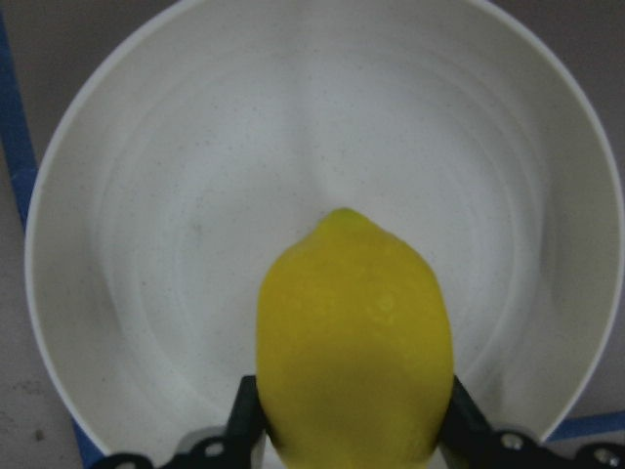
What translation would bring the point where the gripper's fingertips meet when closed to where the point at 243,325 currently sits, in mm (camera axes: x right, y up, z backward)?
(-39, 23, -14)

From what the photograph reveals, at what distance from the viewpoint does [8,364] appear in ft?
0.574

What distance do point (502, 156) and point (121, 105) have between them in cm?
13.0

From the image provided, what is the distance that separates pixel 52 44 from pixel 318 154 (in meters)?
0.097

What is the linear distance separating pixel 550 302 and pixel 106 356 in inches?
6.50

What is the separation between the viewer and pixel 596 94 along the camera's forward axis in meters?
0.168

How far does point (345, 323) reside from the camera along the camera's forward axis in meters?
0.122

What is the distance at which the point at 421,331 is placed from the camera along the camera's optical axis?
0.124 metres

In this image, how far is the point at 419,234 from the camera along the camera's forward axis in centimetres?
17.1

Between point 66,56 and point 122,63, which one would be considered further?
point 66,56

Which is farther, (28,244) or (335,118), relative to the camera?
(335,118)

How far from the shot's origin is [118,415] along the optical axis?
0.530ft

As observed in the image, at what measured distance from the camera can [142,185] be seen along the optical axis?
157mm

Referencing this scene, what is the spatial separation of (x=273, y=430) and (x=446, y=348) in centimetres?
5.6

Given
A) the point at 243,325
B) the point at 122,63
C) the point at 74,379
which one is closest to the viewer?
the point at 122,63

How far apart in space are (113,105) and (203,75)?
0.029 meters

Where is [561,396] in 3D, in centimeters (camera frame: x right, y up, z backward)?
(9.1, -6.0, -16.7)

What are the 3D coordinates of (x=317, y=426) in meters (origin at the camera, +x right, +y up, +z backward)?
(0.001, -0.053, -0.126)

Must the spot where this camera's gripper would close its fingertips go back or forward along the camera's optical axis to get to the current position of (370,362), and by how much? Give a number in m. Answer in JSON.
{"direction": "back", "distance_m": 0.038}

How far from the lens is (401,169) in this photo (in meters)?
0.165

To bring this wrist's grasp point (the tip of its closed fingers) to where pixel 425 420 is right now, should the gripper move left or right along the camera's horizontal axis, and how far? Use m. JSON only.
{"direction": "right", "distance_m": 0.019}

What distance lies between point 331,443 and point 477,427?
0.039 metres

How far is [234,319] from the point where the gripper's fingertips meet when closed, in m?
0.051

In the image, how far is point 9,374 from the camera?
17.6 centimetres

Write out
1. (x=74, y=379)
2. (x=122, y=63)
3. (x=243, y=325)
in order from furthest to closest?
(x=243, y=325) → (x=74, y=379) → (x=122, y=63)

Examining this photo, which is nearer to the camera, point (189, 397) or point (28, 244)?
point (28, 244)

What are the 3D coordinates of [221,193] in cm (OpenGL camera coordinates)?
(-3.3, 1.5, -16.2)
